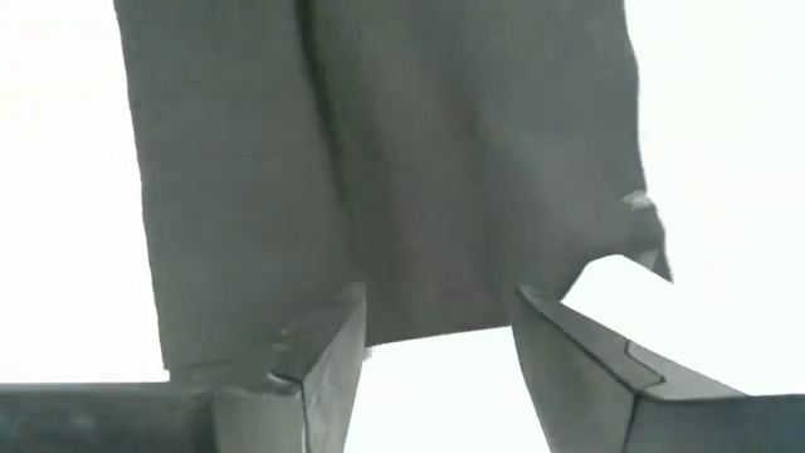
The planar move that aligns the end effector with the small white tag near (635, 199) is 7.2 centimeters right and 1.5 centimeters up.
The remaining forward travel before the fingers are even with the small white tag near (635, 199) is 4.4 centimeters.
